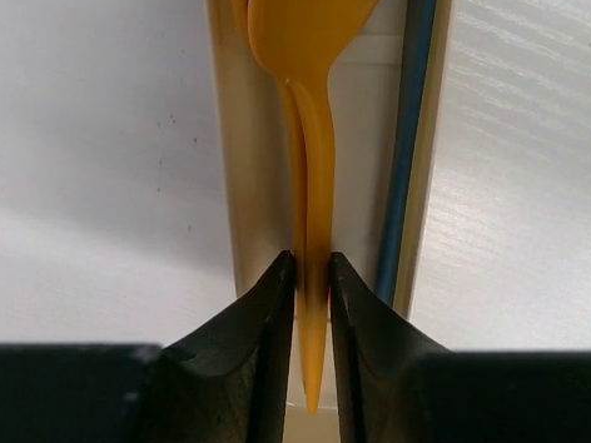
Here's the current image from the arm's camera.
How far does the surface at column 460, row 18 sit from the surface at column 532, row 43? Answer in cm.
1.8 cm
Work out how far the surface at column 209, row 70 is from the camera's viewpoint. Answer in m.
0.124 m
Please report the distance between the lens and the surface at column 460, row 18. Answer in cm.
10.8 cm
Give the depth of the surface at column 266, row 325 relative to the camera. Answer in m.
0.091 m
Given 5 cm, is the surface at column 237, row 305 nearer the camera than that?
nope
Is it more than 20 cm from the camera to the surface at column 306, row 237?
nope
